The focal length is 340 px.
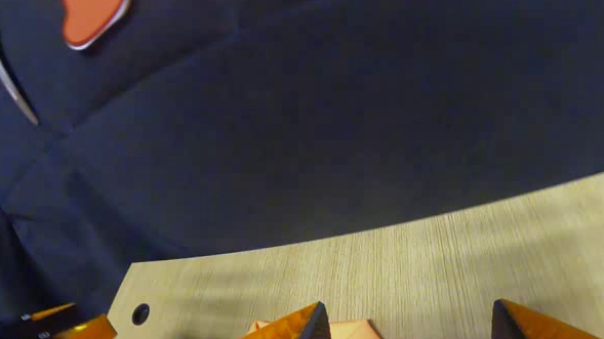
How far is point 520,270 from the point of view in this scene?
253 mm

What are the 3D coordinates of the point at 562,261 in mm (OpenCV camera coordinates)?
(242, 104, 232)

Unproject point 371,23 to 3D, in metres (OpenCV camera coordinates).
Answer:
(0.044, -0.122, 0.216)

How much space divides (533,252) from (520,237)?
27mm

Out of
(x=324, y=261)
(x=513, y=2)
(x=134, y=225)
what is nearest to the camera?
(x=513, y=2)

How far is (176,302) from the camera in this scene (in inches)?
18.13

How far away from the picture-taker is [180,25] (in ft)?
0.80

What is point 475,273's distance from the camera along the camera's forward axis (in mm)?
279

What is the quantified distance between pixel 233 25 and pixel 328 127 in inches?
5.26

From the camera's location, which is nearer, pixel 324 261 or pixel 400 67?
pixel 400 67

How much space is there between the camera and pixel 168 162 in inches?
14.71

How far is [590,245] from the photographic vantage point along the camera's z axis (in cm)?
22.5

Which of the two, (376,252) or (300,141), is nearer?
(300,141)

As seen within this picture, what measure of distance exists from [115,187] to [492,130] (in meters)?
0.50

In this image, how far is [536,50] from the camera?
19.5 centimetres

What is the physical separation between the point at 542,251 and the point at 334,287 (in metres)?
0.23

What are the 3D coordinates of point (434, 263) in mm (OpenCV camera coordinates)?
(135, 115, 316)

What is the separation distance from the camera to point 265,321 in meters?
0.36

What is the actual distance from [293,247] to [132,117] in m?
0.28

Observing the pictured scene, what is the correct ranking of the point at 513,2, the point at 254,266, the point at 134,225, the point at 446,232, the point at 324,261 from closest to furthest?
the point at 513,2 → the point at 446,232 → the point at 324,261 → the point at 254,266 → the point at 134,225

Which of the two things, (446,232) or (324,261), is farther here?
(324,261)

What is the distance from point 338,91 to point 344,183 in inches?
4.82

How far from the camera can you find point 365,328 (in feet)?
0.92
